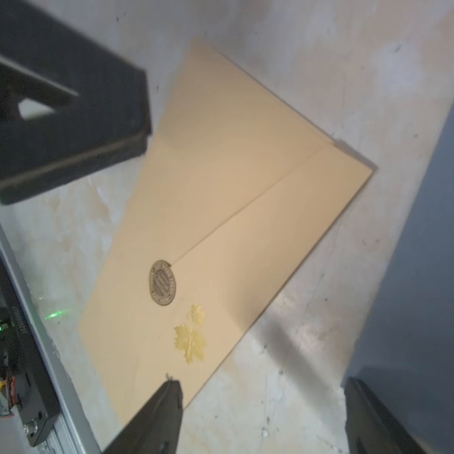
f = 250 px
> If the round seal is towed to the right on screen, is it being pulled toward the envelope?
yes
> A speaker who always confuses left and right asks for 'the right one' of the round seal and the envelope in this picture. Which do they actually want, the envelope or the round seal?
the round seal
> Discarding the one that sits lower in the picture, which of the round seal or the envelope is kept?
the envelope
